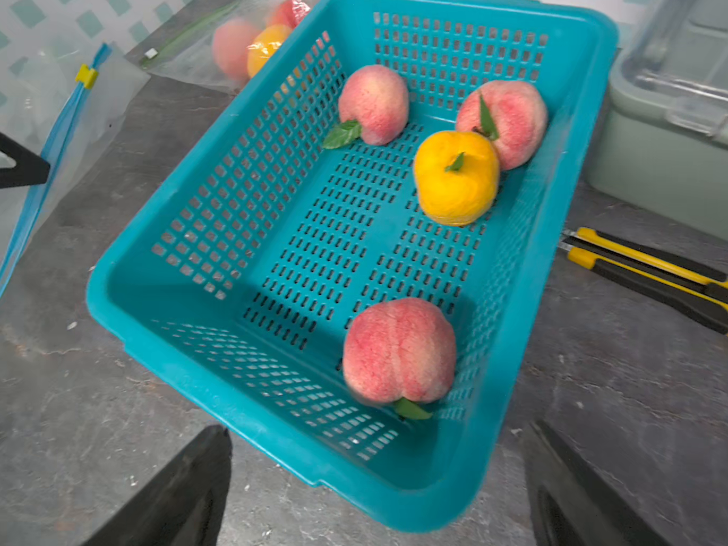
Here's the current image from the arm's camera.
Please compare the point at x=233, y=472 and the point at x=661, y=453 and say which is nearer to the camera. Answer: point at x=661, y=453
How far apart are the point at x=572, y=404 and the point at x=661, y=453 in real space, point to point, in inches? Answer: 2.1
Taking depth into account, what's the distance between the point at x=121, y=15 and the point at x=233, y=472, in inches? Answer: 28.6
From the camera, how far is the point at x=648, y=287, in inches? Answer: 10.3
